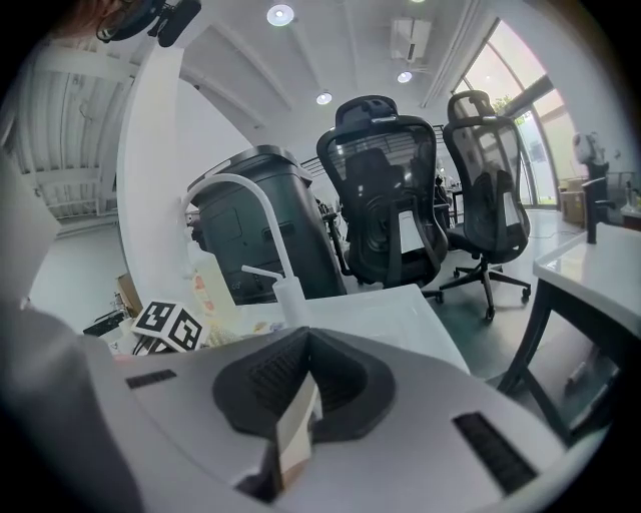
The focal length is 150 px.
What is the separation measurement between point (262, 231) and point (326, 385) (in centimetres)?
53.2

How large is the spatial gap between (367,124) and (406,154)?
19.8 cm

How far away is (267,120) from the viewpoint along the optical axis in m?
4.125

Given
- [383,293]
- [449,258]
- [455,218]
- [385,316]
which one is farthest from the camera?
[455,218]

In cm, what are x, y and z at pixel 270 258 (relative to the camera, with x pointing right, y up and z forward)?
(-16.8, -0.9, 55.7)

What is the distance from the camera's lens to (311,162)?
16.482 feet

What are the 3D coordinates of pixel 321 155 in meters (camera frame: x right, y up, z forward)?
(0.021, 0.380, 0.514)

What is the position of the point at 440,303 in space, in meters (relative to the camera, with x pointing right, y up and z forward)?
(0.848, -0.323, 0.835)

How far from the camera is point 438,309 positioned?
800mm

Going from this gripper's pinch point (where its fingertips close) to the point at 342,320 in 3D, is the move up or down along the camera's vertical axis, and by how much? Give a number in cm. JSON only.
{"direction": "down", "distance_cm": 7.9}

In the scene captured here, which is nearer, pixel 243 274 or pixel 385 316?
pixel 385 316

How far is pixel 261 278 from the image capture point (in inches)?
22.77

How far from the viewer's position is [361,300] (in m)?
0.321

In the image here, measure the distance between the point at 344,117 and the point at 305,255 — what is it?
59.5cm

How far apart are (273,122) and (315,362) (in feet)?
20.993

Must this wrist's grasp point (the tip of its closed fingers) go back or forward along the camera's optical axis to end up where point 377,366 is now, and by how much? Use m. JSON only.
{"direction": "back", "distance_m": 0.049}

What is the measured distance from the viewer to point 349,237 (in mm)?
676

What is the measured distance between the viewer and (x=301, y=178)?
1.945 ft

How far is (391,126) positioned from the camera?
16.90 inches

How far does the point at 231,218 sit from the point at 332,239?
1.801ft

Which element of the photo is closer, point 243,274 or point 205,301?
point 205,301

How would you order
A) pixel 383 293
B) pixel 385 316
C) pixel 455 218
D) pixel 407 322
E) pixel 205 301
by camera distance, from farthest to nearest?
pixel 455 218, pixel 205 301, pixel 383 293, pixel 385 316, pixel 407 322

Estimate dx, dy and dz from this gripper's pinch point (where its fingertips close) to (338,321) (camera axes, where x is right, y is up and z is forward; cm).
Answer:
(5.3, -8.1, 18.7)

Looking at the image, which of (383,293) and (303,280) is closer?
(383,293)

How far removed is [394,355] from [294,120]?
6.281 metres

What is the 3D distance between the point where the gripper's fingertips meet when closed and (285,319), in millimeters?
216

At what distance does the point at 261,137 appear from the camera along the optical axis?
14.376 feet
